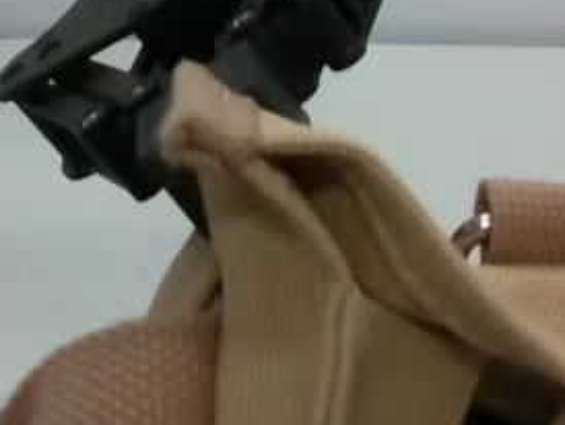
Camera-to-surface at <71, 254> range? Answer: Approx. 25.2 in
The surface at <446, 29> — depth? Answer: Approx. 33.7 in
Compute the depth of the surface at <483, 164> in camera coordinates. Answer: Approx. 28.6 in
